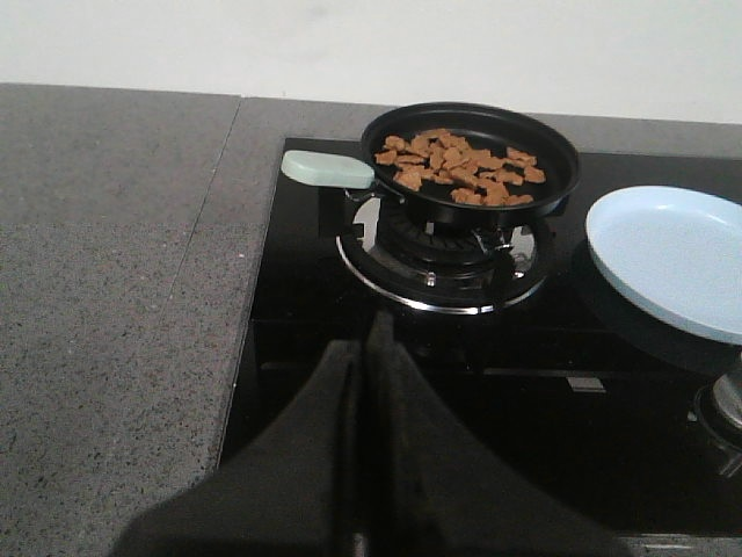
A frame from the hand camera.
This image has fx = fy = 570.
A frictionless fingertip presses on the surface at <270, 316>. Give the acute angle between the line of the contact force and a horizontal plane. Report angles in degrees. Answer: 89 deg
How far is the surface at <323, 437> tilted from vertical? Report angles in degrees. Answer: 55 deg
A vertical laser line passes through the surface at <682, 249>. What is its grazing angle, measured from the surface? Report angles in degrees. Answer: 87 deg
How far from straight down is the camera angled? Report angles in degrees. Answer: 48 deg
